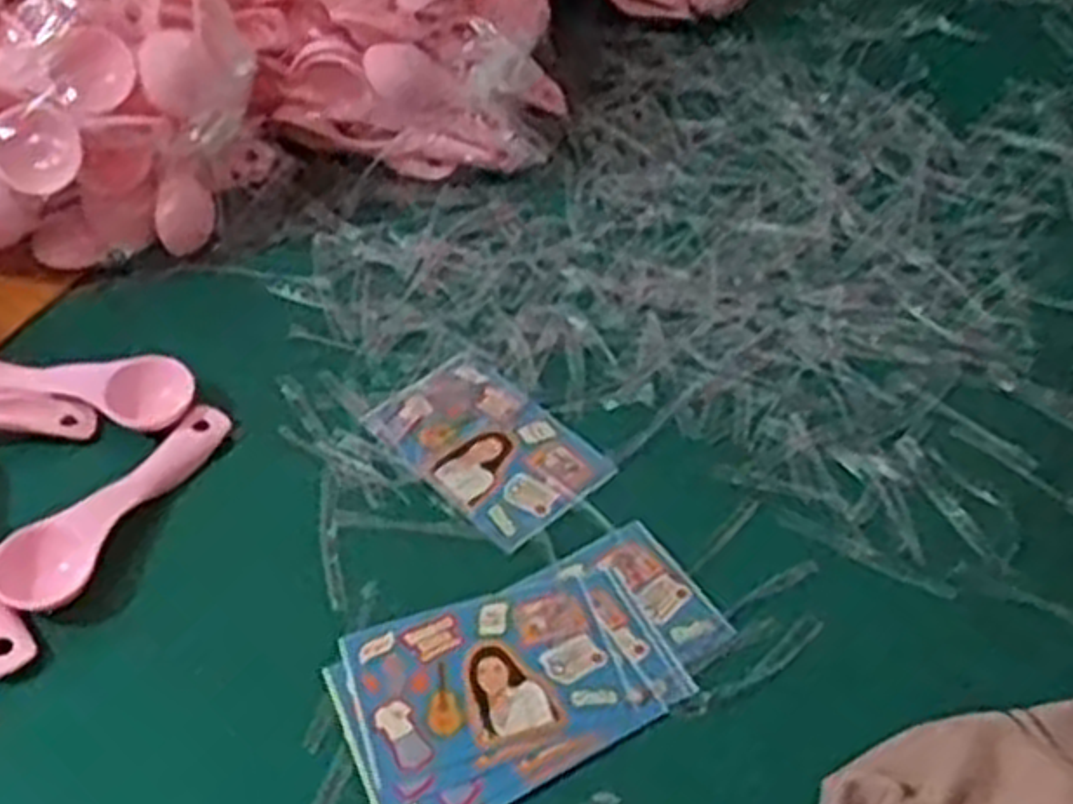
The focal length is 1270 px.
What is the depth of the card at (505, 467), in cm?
51.6
